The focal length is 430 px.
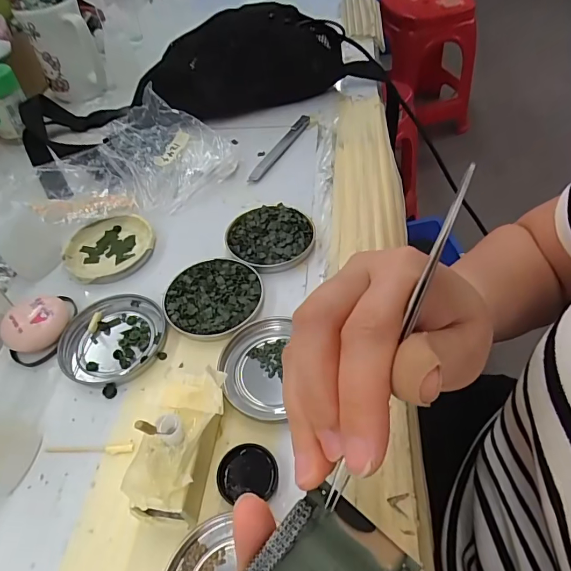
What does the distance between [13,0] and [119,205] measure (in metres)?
0.317

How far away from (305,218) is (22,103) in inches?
15.37

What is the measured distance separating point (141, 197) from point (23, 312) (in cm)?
15.7

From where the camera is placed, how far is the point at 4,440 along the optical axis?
251mm

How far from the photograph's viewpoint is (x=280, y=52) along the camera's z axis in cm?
50.3

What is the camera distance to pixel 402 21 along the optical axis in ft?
4.990

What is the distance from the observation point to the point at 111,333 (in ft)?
1.126

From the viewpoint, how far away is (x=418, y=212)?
152.7cm

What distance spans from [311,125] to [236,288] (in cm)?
26.4

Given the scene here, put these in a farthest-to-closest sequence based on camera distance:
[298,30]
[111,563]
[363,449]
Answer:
1. [298,30]
2. [111,563]
3. [363,449]

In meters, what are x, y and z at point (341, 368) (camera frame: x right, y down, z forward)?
(0.019, 0.027, 0.142)

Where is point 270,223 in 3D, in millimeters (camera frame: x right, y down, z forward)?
(-13, -56, 390)

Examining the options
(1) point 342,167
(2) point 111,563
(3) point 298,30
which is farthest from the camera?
(3) point 298,30

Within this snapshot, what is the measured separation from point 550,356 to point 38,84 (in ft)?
2.280

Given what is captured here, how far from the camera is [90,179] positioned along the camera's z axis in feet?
1.464

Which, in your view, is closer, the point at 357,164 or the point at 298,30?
the point at 357,164

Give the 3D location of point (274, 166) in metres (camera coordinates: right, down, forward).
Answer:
(-0.012, -0.130, 0.471)

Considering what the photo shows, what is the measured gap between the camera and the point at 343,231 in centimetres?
38.4

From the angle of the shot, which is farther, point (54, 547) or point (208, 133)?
point (208, 133)

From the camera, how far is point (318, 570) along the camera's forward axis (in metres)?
0.137

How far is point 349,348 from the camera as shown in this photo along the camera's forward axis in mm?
142

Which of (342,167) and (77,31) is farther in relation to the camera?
(77,31)

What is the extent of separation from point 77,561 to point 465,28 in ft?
6.574
